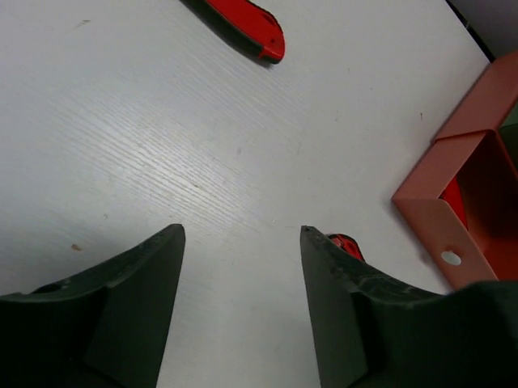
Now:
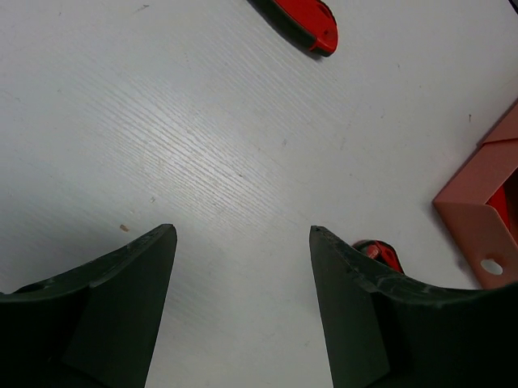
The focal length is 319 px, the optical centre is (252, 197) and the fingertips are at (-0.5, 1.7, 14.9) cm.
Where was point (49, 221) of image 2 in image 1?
out of view
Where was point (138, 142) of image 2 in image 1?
[86, 159]
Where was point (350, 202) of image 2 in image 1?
[311, 204]
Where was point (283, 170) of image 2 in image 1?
[240, 177]
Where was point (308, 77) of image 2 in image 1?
[259, 84]
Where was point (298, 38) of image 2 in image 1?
[245, 47]
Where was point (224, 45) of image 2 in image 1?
[171, 57]
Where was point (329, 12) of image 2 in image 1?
[275, 21]
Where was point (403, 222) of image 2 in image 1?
[364, 220]
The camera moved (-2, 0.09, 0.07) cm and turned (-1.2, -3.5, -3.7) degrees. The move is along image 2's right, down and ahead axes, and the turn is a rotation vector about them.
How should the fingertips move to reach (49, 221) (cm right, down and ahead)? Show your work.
In image 1: out of view, so can't triangulate
Depth by eye ~ 21.9 cm
Right of the camera ~ -14.1 cm
Down from the camera ~ 1.7 cm
Offset = (right, down, depth) - fingertips = (-14.1, 1.7, 21.9) - (-0.5, 1.7, 14.9) = (-13.6, 0.0, 7.0) cm
Between the fingers? no
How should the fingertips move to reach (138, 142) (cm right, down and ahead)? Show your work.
In image 1: (86, 159)
Lens distortion: small
Without the rotation = (86, 159) rotated by (1.2, 3.5, 3.7) degrees = (112, 144)
Parallax in x = 112 - 138 = -26 px
Pixels from centre = 112 - 252 = -140 px
Depth = (focal length * move right - pixels from centre * move ahead) / parallax = (319 * (-2) - (-140) * 0.07) / (-26) = (-638 - (-9.8)) / (-26) = -628.2 / (-26) = 24.2 cm
Right of the camera = (x - centre x) * depth / focal length = (138 - 252) * 24.2 / 319 = -8.6 cm
Down from the camera = (y - centre y) * depth / focal length = (142 - 197) * 24.2 / 319 = -4.2 cm
Offset = (right, down, depth) - fingertips = (-8.6, -4.2, 24.2) - (-0.5, 1.7, 14.9) = (-8.1, -5.9, 9.3) cm
Between the fingers? no
